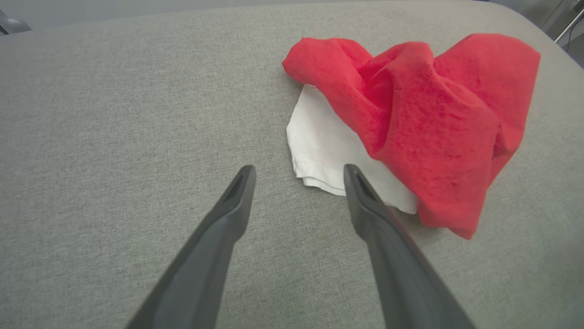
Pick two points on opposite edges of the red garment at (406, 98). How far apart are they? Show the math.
Physical size ≈ 19.4 cm
Endpoints: (297, 42), (514, 153)
Apparent size = √((514 - 297)² + (153 - 42)²) = 244 px
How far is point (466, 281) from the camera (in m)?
0.179
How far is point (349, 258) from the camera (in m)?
0.172
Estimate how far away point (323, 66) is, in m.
0.188
